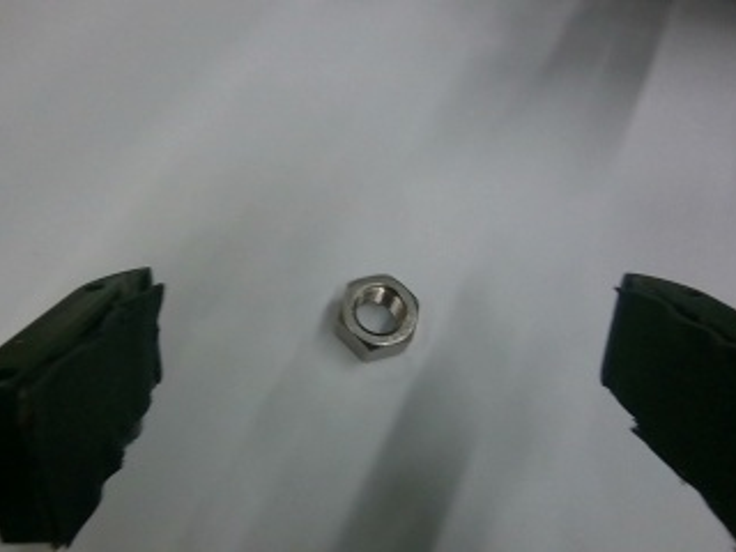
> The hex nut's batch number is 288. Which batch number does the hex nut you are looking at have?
The hex nut's batch number is 288.
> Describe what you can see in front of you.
A single silver hex nut lies on a plain, pale surface with soft shadows across it. The dark fingers of my gripper reach in from the left and right edges, and the nut sits in the open space between them.
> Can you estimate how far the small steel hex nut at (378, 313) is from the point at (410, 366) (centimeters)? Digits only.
1.8
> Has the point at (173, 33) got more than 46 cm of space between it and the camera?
no
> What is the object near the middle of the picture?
A metal hex nut.
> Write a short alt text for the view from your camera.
A metal hex nut rests on a pale surface between two dark gripper fingers.
